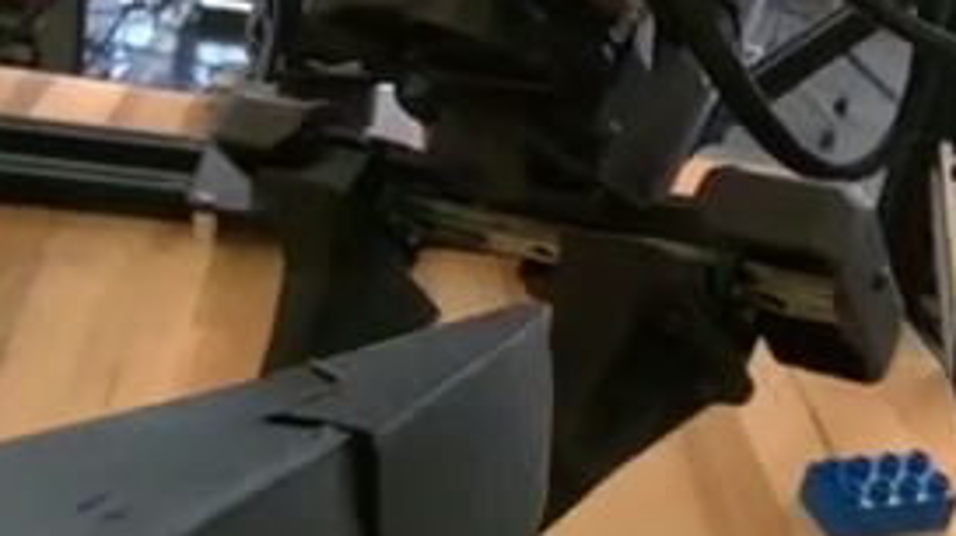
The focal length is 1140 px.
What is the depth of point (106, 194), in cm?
60.0
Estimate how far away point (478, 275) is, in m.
0.63
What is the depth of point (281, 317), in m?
0.27
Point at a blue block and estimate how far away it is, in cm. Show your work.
Position in the image: (873, 495)
Opposite edges: (804, 504), (950, 489)
Apparent span = √((950 - 804)² + (504 - 489)²) = 147 px
Physical span ≈ 6.6 cm
Depth = focal length · physical span / apparent span = 1140 · 6.6 / 147 = 51.2 cm
